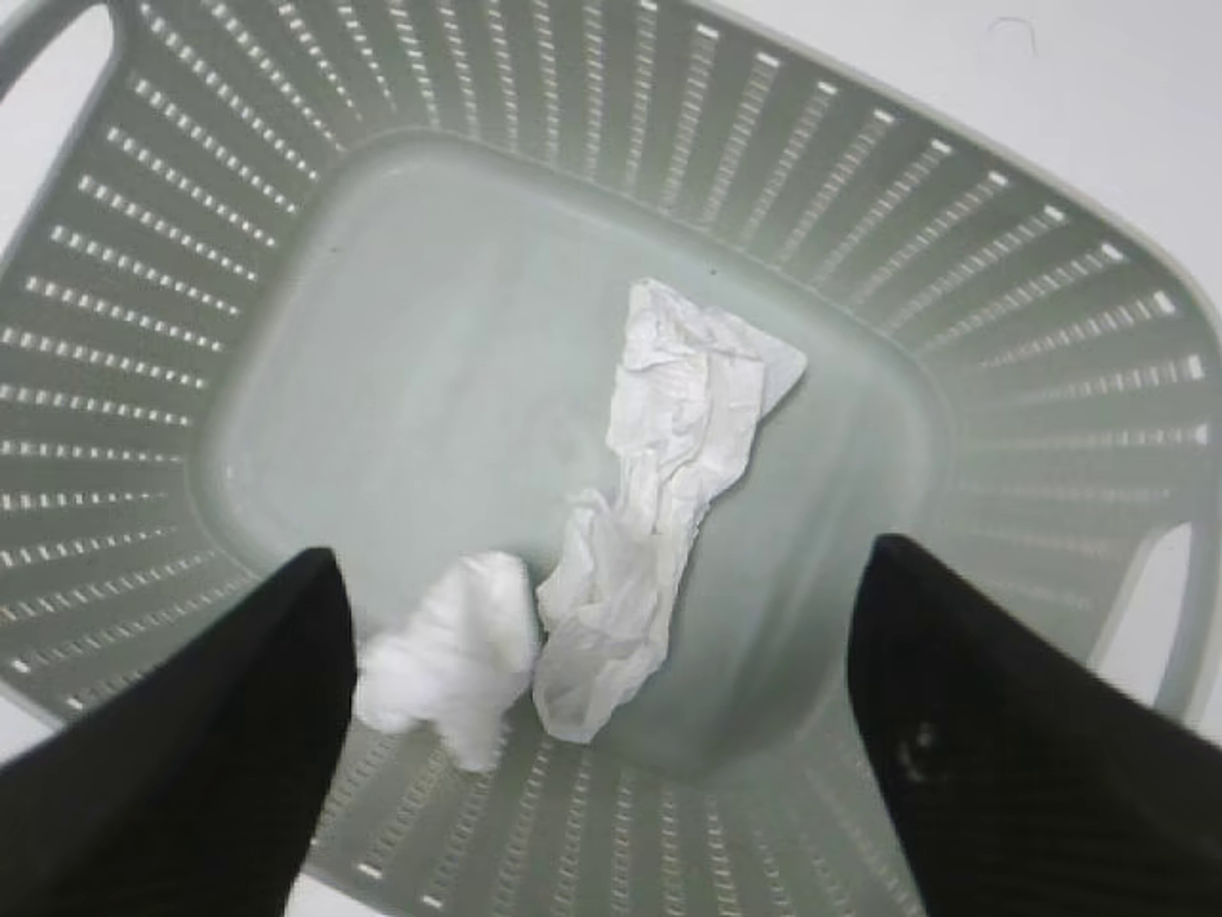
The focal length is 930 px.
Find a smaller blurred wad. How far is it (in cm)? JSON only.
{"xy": [449, 652], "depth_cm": 22.5}
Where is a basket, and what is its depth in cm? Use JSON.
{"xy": [993, 344], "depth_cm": 21.3}
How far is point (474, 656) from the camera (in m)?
0.226
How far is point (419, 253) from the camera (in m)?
0.249
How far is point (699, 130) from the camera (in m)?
0.200
